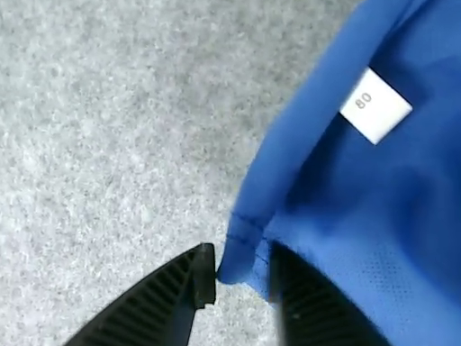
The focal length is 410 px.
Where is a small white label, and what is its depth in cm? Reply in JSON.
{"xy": [375, 107], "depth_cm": 12.1}
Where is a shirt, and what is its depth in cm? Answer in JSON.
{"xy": [402, 208], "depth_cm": 12.3}
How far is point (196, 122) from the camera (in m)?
0.15
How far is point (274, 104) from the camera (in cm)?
13.8
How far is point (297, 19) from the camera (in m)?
0.13
